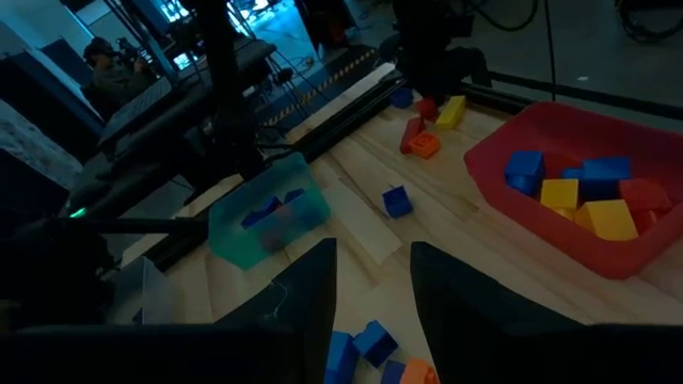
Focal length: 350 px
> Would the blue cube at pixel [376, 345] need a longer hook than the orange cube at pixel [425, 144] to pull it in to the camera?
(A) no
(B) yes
A
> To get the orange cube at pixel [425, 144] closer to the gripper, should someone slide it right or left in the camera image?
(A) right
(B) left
B
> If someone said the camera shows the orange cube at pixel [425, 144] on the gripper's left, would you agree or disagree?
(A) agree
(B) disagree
B
